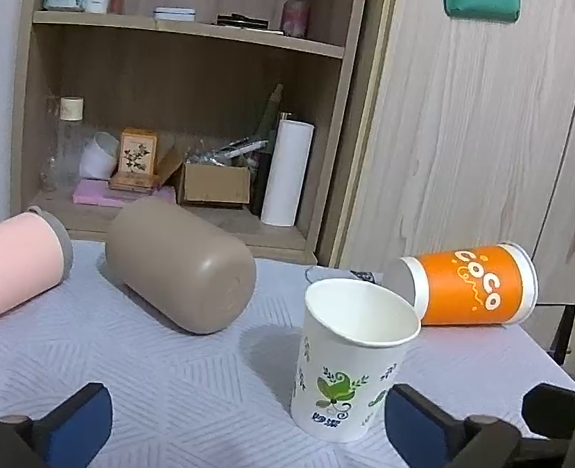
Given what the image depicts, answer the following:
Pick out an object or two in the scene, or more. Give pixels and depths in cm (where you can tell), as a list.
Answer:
- taupe tumbler [183,265]: 33.4 cm
- wooden shelf [194,36]
- grey-blue tablecloth [28,384]: 26.2 cm

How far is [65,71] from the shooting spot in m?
0.880

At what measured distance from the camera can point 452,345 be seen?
1.384 feet

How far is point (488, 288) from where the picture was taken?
430 millimetres

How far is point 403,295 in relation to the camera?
0.427 meters

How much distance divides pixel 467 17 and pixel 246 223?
485 mm

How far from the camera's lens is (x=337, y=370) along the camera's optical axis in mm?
260

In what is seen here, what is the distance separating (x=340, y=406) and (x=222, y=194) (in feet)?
2.113

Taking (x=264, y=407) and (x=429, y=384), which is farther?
(x=429, y=384)

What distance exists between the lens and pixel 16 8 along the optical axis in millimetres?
869

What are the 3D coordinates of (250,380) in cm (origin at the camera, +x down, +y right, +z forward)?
(9.5, -2.3, 32.2)

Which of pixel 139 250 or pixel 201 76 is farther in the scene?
pixel 201 76

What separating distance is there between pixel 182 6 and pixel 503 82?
59.0cm

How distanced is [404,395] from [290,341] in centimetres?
24.5

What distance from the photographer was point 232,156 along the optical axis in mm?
936

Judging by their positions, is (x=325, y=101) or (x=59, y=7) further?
(x=325, y=101)

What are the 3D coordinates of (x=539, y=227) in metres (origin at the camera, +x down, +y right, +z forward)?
(-0.017, 0.451, 0.839)

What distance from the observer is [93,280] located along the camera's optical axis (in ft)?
1.296
